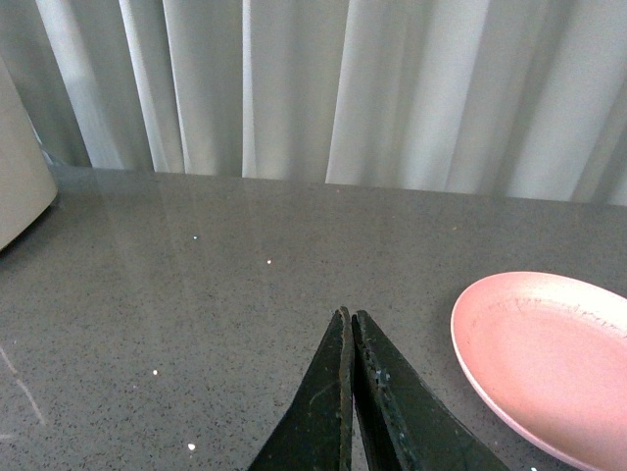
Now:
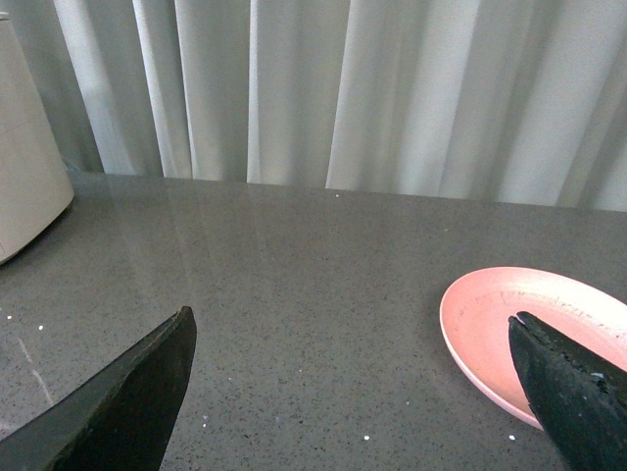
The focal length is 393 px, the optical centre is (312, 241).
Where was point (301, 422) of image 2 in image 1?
hidden
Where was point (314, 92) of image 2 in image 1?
[313, 81]
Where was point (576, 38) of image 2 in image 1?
[599, 19]
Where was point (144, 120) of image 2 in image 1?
[132, 111]
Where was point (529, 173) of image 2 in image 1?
[542, 166]
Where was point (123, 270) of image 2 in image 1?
[108, 275]
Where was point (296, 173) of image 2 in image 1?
[294, 167]
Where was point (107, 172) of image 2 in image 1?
[94, 165]
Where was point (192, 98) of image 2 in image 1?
[182, 88]
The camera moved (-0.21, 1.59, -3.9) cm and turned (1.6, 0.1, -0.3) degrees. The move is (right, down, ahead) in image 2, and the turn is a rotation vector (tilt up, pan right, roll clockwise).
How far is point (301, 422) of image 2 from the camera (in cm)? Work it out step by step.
Same point in image 1: hidden, so can't triangulate
Depth ≈ 33.4 cm
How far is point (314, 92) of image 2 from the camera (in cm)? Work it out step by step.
Same point in image 1: (313, 81)
Lens distortion: small
With the camera's turn undone = (313, 81) rotated by (-1.6, -0.1, 0.3) degrees = (313, 94)
Shift in y = 94 − 92 = 2 px, too small to triangulate
Depth ≈ 66.3 cm
